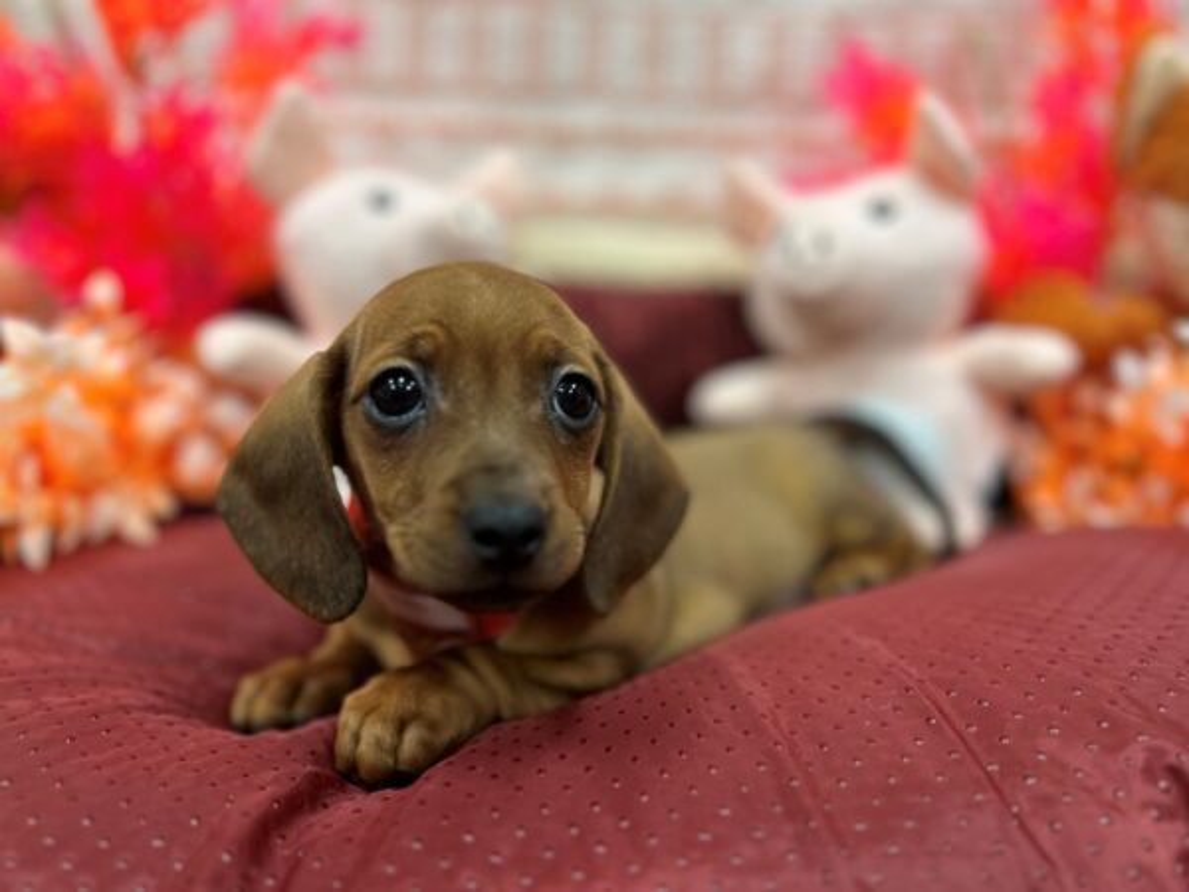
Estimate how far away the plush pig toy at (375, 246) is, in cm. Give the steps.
Edges: (311, 96), (224, 381)
Physical span ~ 11.3 cm
Span in the image = sqrt((311 - 224)**2 + (381 - 96)**2) = 298 px
Focal length ~ 990 px
Distance = focal length * physical span / span in the image = 990 * 11.3 / 298 = 37.5 cm
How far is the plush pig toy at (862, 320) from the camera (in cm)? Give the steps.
Edges: (729, 199), (1080, 363)
Physical span ~ 15.7 cm
Span in the image = sqrt((1080 - 729)**2 + (363 - 199)**2) = 387 px
Distance = focal length * physical span / span in the image = 990 * 15.7 / 387 = 40.2 cm
